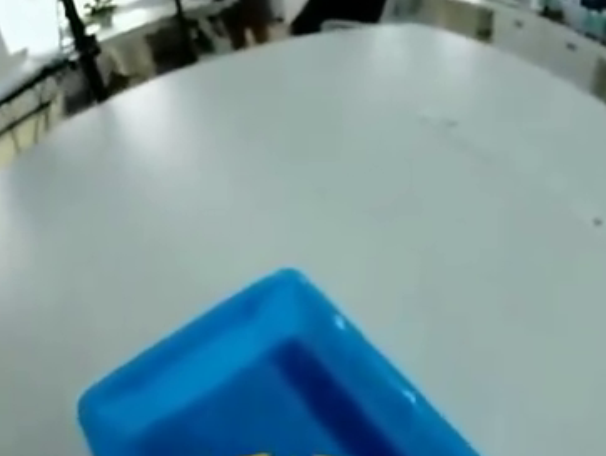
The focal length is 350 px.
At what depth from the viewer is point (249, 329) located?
0.168m

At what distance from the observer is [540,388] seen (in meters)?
0.161

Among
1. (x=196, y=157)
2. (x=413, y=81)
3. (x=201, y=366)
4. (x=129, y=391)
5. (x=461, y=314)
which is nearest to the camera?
(x=129, y=391)

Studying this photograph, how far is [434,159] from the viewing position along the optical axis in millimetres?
331

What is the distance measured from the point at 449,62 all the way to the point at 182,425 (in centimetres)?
69.9

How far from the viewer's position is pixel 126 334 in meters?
0.203

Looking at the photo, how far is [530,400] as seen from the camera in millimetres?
157

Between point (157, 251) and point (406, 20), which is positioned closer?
point (157, 251)

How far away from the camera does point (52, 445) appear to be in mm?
144

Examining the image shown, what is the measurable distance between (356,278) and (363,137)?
0.614 feet

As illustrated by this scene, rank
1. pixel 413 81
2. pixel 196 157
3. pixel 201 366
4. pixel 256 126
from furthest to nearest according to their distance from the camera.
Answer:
pixel 413 81 > pixel 256 126 > pixel 196 157 > pixel 201 366

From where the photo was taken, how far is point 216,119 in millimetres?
418

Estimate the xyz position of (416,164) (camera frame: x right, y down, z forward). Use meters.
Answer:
(0.108, -0.063, 0.324)

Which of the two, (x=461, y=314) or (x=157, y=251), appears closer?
(x=461, y=314)

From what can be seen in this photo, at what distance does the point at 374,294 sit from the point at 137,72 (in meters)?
2.786

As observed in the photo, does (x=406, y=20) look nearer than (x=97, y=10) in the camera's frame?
Yes

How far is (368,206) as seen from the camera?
0.920 ft

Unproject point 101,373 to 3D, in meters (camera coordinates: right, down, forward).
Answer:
(-0.128, 0.087, 0.182)

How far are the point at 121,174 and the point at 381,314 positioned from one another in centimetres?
30.6

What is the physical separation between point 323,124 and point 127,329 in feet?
0.960

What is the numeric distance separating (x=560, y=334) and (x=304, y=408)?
0.178 m

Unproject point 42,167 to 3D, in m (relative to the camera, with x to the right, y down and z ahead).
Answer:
(-0.366, -0.103, 0.402)

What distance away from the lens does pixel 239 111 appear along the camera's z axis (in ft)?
1.410
